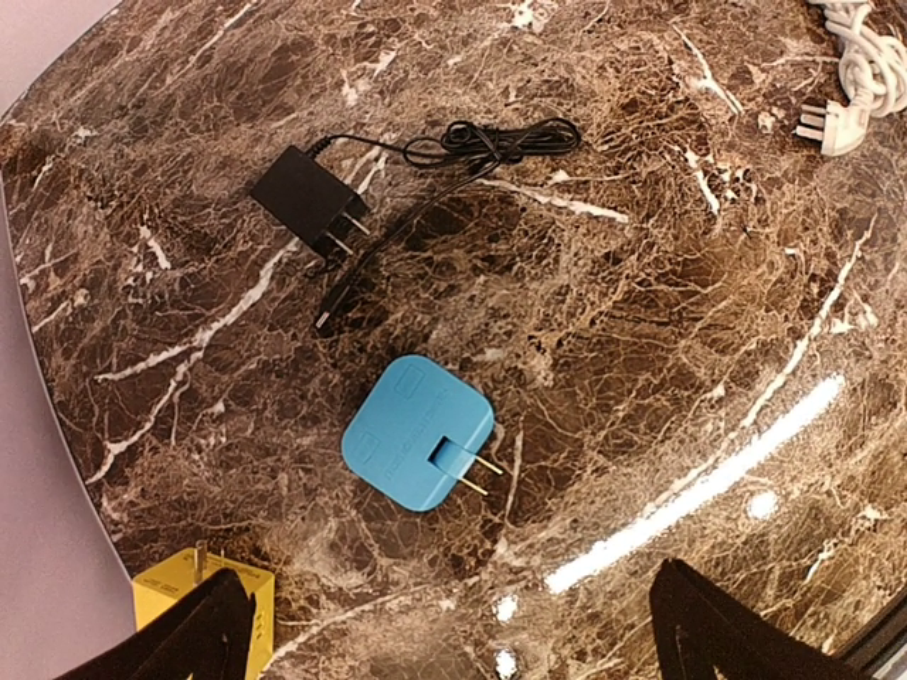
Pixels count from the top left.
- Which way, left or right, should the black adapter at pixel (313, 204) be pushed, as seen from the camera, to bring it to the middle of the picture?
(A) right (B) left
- (A) right
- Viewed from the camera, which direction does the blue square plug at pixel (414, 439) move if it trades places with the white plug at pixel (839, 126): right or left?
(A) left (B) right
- (B) right
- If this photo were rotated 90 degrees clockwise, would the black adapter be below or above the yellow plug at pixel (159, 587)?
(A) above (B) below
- (B) below
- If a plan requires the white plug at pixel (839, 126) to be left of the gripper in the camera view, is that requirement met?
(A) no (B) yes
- (A) no
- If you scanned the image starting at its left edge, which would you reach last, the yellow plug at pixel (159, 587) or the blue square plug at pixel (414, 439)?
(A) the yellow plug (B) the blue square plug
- (B) the blue square plug
